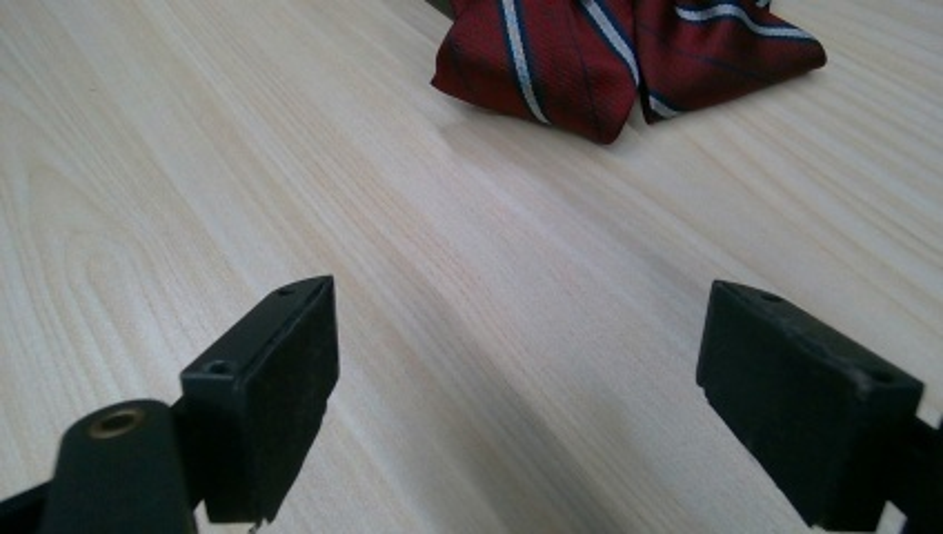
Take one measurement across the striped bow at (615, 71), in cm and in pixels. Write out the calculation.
Real size ≈ 12.9 cm
Endpoints: (437, 71), (803, 71)
Size in pixels = 803 - 437 = 366 px
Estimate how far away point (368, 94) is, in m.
0.185
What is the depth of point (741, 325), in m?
0.081
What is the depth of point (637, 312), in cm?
14.6
